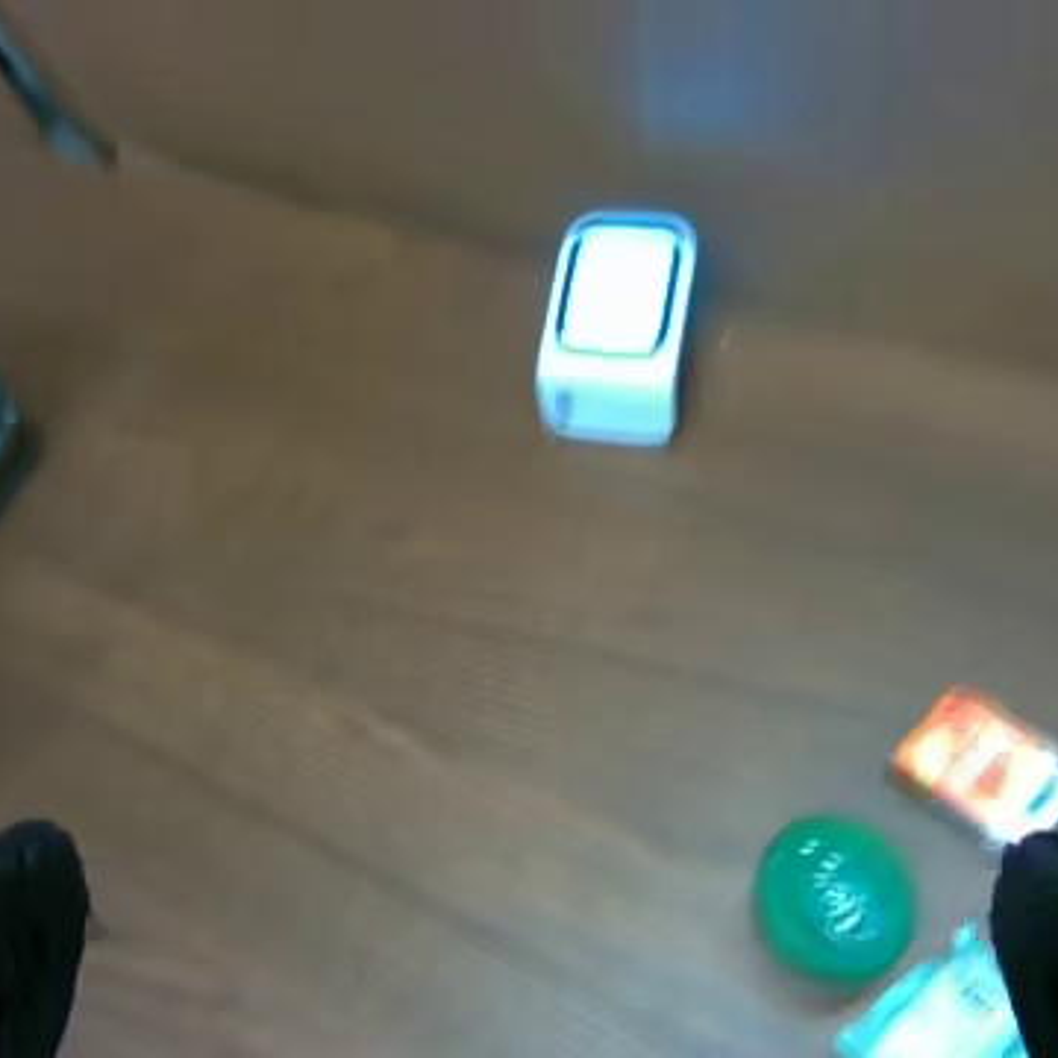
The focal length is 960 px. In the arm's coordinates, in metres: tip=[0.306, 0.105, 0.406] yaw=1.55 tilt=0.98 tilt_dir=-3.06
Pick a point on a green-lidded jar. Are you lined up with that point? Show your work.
Green-lidded jar: at (833, 894)
Going straight down, the gripper lands at: (688, 1056)
Offset right in the picture ≈ 0.067 m
Offset up in the picture ≈ 0.055 m
Picture right, in the arm's axes = (cos(yaw), sin(yaw)) = (cos(1.55), sin(1.55)) = (0.021, 1.000)
Picture up, in the arm's axes = (-sin(yaw), cos(yaw)) = (-1.000, 0.021)
Move = offset right * picture right + offset up * picture up = 0.067 * (0.021, 1.000) + 0.055 * (-1.000, 0.021) = (-0.054, 0.068) m
Target = tip + move = (0.306, 0.105) + (-0.054, 0.068) = (0.252, 0.173) m
Length of the move = sqrt((-0.054)^2 + 0.068^2) = 0.087 m
Lined up (within 0.02 m)? 0.087 >= 0.02, so no
